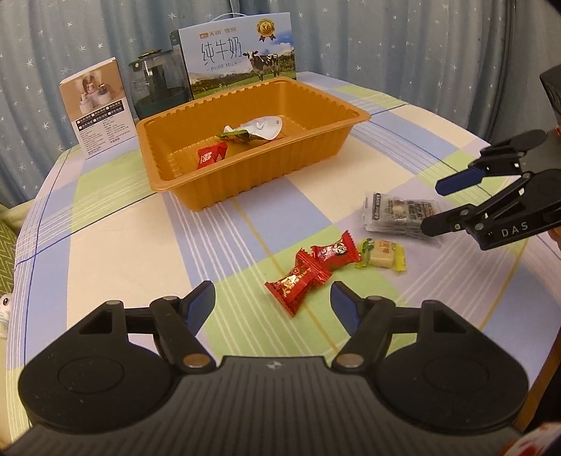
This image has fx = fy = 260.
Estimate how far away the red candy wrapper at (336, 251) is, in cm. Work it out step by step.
Physical size ≈ 3.4 cm
Edge pixels: (317, 261), (354, 244)
Size in the image = sqrt((354 - 317)^2 + (261 - 244)^2) = 41 px
Distance = focal length * physical size / size in the image = 260 * 3.4 / 41 = 21.6 cm
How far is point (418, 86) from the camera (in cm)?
92.6
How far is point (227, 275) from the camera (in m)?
0.224
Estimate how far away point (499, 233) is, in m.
0.127
